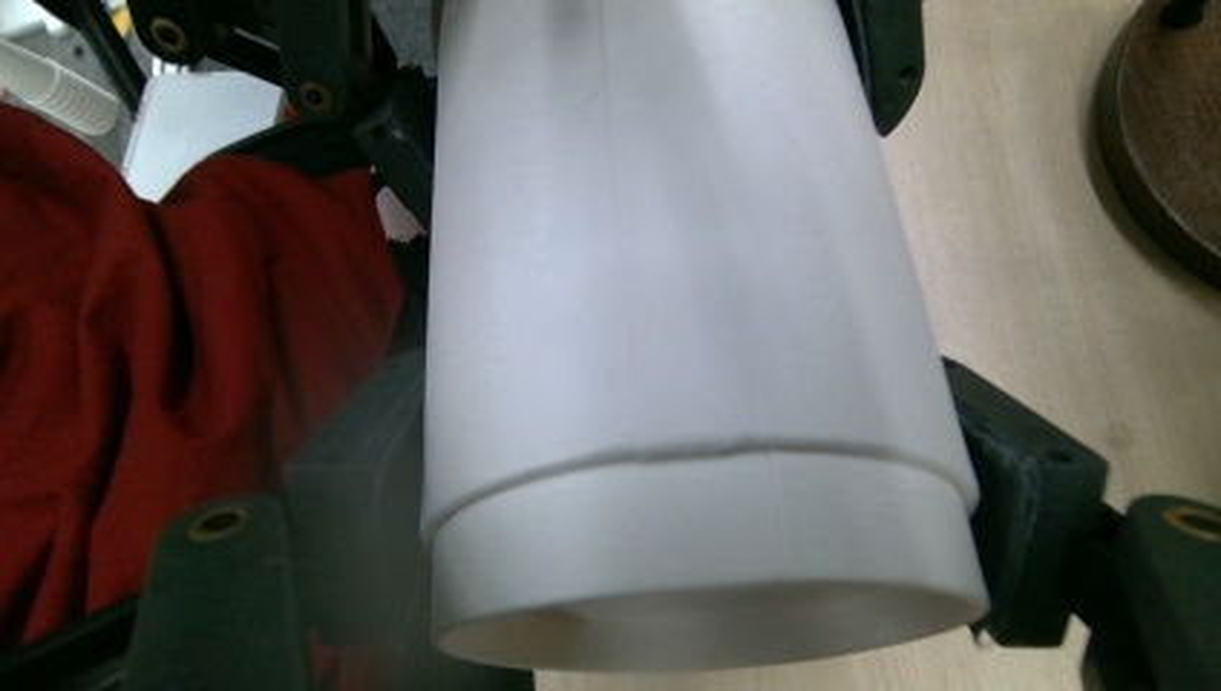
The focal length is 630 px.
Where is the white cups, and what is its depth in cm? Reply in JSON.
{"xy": [678, 329], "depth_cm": 5.7}
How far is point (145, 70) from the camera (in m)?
1.168
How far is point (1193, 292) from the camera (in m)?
0.150
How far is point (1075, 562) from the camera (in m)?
0.067
